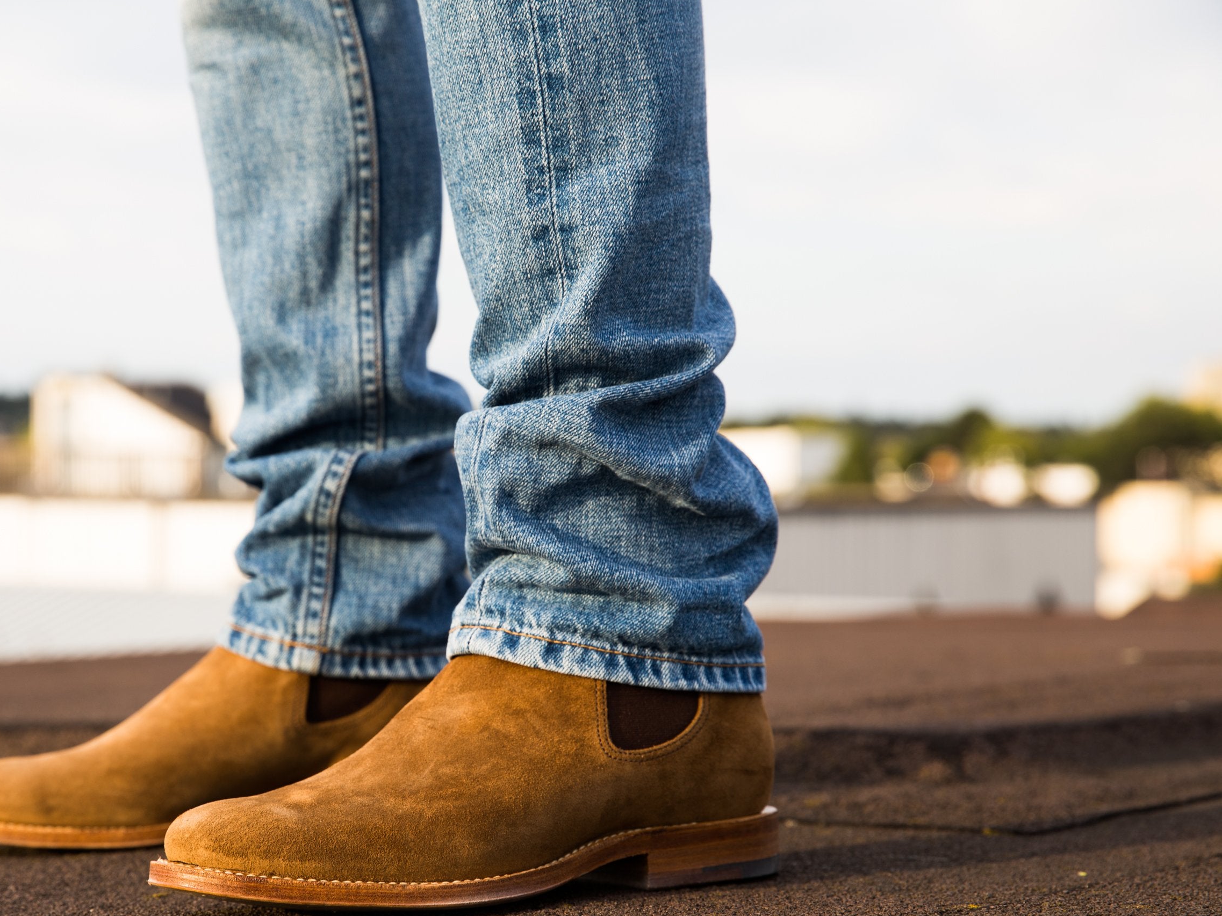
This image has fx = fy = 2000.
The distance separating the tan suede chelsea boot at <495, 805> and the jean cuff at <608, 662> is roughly 3.5 in.
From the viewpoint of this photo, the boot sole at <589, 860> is 37.2 in away.
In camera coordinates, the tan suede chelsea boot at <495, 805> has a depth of 36.3 in.
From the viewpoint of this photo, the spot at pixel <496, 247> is 38.2 in away.
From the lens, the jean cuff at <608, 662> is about 37.4 in away.
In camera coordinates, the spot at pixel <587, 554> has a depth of 37.2 in.
